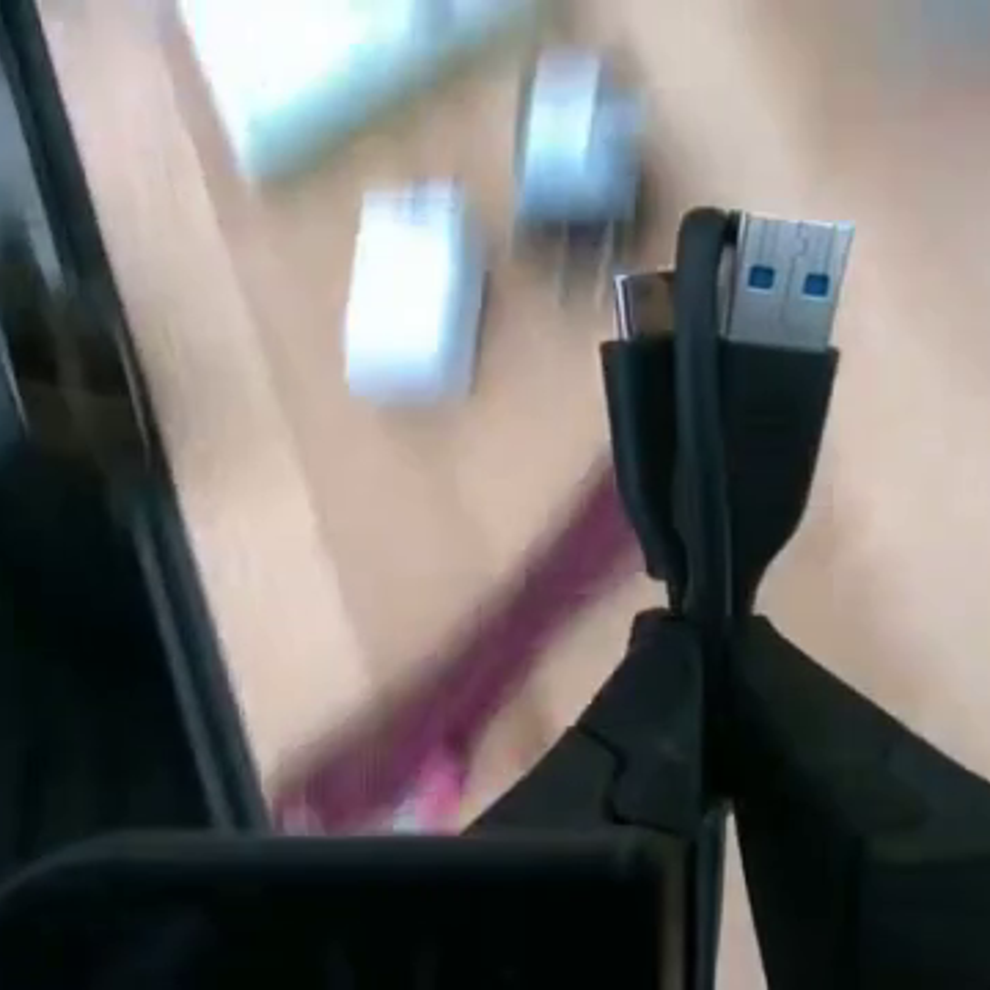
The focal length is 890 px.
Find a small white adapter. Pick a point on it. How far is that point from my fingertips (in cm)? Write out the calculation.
Where the fingertips would meet: pixel (705, 653), depth: about 10.9 cm
Small white adapter: pixel (413, 303), depth: about 26.1 cm
Forward = object depth - fingertip depth = 26.1 - 10.9 = 15.2 cm
Right of the fingertips: about -7.0 cm
Down from the fingertips: about -7.6 cm
Total distance = sqrt(forward^2 + right^2 + down^2) = sqrt(15.2^2 + (-7.0)^2 + (-7.6)^2) = 18.4 cm
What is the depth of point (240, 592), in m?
0.28
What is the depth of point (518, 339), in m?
0.27
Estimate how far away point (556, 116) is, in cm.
24.4
